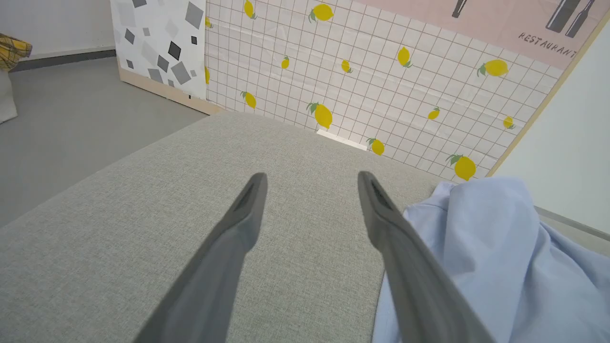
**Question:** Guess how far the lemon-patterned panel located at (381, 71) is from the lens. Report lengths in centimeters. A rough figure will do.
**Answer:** 81

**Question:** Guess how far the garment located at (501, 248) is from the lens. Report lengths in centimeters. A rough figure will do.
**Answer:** 22

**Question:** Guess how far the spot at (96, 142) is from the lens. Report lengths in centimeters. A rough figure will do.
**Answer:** 82

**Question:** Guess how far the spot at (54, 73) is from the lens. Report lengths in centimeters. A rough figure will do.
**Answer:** 117

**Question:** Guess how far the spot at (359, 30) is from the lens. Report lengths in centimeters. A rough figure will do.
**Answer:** 77

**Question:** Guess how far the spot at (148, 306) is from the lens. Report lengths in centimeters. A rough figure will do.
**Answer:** 17

